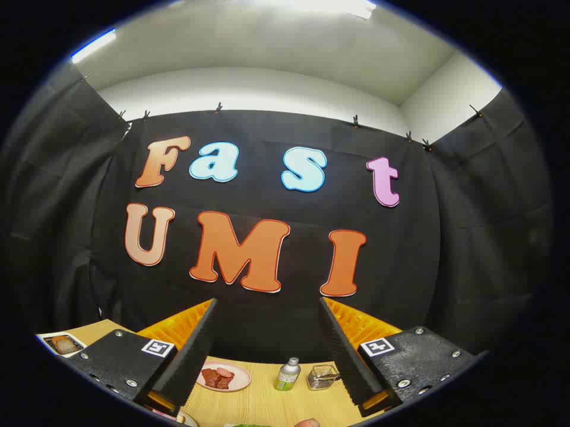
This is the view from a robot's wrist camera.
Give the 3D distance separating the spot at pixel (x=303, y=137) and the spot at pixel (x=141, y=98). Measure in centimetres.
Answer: Around 259cm.
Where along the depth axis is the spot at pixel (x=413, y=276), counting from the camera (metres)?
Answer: Around 0.70m.
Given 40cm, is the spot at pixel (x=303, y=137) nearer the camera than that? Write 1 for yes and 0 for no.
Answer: 0
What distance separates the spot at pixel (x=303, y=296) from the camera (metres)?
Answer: Around 0.66m.
